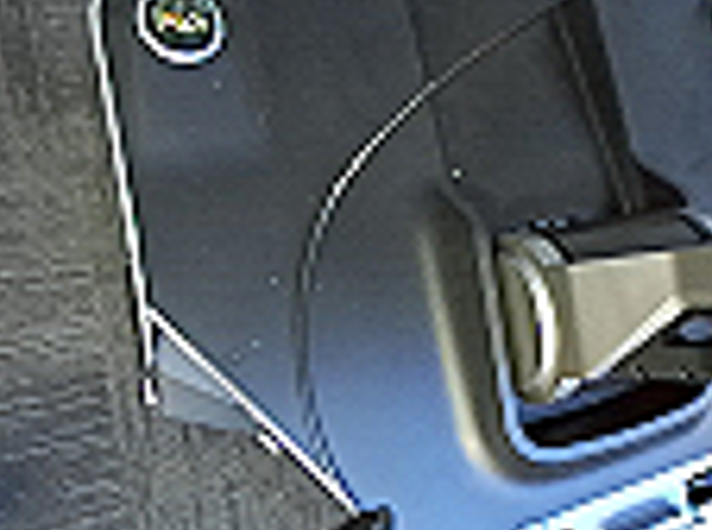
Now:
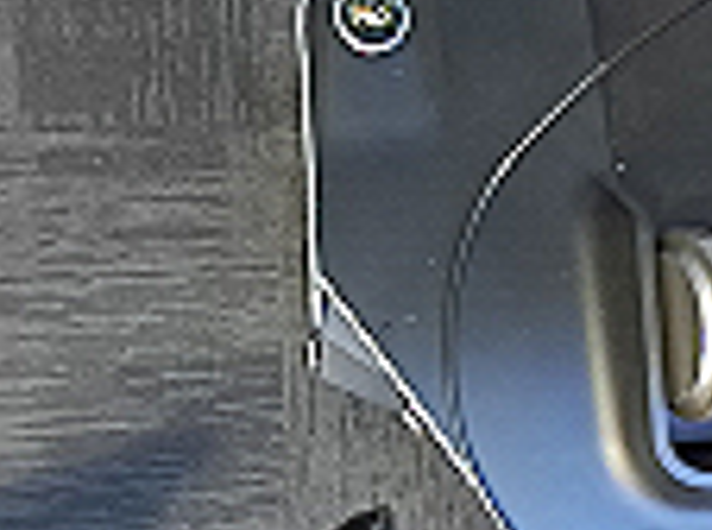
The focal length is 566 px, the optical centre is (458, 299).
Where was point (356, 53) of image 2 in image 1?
[162, 60]
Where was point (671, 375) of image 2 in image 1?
[516, 367]
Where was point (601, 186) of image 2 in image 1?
[438, 193]
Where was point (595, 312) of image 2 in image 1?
[443, 315]
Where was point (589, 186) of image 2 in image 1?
[427, 194]
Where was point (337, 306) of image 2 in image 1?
[172, 339]
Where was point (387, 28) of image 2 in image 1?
[200, 34]
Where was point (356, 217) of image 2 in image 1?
[184, 240]
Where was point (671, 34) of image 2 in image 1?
[488, 41]
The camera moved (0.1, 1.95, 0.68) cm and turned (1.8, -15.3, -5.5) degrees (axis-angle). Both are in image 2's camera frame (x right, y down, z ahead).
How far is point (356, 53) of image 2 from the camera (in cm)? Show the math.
Same point in image 1: (162, 60)
Lens distortion: small
With the camera's turn undone = (162, 60) rotated by (-1.8, 15.3, 5.5) degrees = (357, 83)
Parallax in y = 83 - 53 = 30 px
Pixels from centre = 83 - 299 = -216 px
Depth = (focal length * move down - pixels from centre * move ahead) / parallax = (566 * 1.95 - (-216) * 0.68) / 30 = (1103.7 - (-146.88)) / 30 = 1250.58 / 30 = 41.7 cm
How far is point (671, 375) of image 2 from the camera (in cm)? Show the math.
Same point in image 1: (516, 367)
Lens distortion: small
With the camera's turn undone = (516, 367) rotated by (-1.8, 15.3, 5.5) degrees = (669, 403)
Parallax in y = 403 - 375 = 28 px
Pixels from centre = 403 - 299 = 104 px
Depth = (focal length * move down - pixels from centre * move ahead) / parallax = (566 * 1.95 - 104 * 0.68) / 28 = (1103.7 - 70.72) / 28 = 1032.98 / 28 = 36.9 cm
